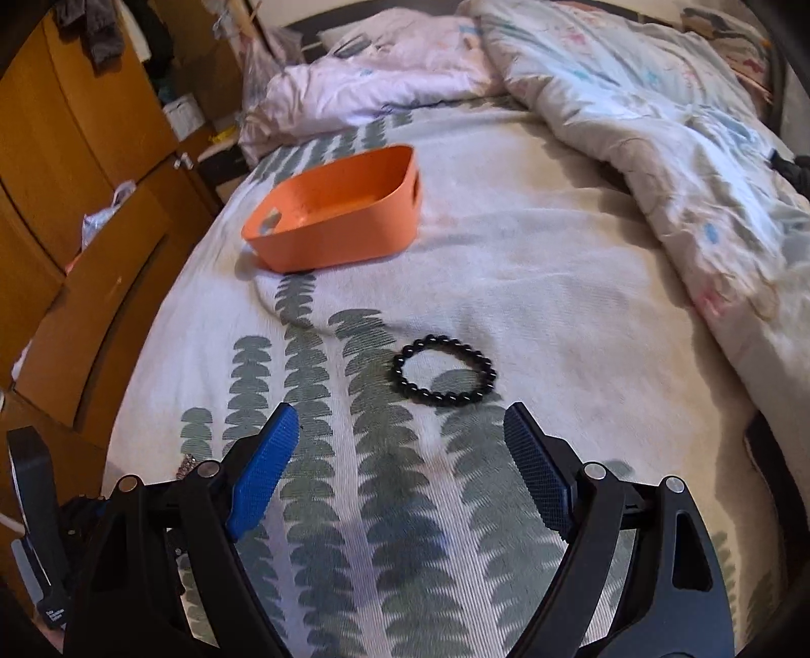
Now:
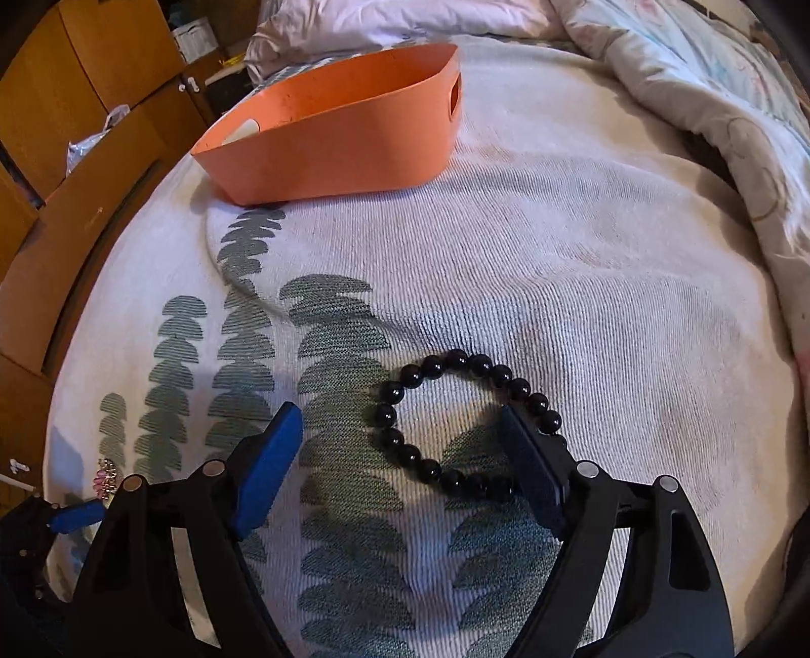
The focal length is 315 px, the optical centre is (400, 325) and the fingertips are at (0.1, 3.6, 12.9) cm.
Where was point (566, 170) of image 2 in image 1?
[490, 225]
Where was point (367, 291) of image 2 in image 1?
[379, 313]
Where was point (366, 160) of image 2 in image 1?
[367, 240]
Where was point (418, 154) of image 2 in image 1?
[397, 233]
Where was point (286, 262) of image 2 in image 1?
[326, 305]
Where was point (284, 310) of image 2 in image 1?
[332, 331]
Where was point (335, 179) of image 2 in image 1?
[346, 253]
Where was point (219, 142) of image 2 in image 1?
[259, 230]
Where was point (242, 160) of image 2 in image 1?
[281, 244]
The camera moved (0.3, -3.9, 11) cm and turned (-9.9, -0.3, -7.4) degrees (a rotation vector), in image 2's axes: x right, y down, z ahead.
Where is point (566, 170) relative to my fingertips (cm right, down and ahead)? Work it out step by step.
In image 1: (490, 225)
Lens distortion: too large to triangulate
Depth by eye: about 16.3 cm
Right of the camera: about 10.6 cm
Down from the camera: about -9.9 cm
Offset = (right, down, depth) - fingertips = (10.6, -9.9, 16.3) - (0.1, 3.6, 12.9) = (10.5, -13.5, 3.4) cm
If I closed now, would that point be between the fingertips? no
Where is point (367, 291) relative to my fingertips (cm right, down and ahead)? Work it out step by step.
In image 1: (379, 313)
Lens distortion: small
With the camera's turn undone = (379, 313) rotated by (9.9, 0.3, 7.4) degrees = (386, 255)
Disparity in y = 255 - 291 = -36 px
Pixels from centre = 255 - 325 = -70 px
Depth = (focal length * move down - pixels from centre * move ahead) / disparity = (315 * (-3.9) - (-70) * 11) / (-36) = (-1228.5 - (-770)) / (-36) = -458.5 / (-36) = 12.7 cm
Right of the camera = (x - centre x) * depth / focal length = (367 - 400) * 12.7 / 315 = -1.3 cm
Down from the camera = (y - centre y) * depth / focal length = (291 - 325) * 12.7 / 315 = -1.4 cm
Offset = (right, down, depth) - fingertips = (-1.3, -1.4, 12.7) - (0.1, 3.6, 12.9) = (-1.4, -5.0, -0.2) cm
If I closed now, would that point be between the fingertips? no
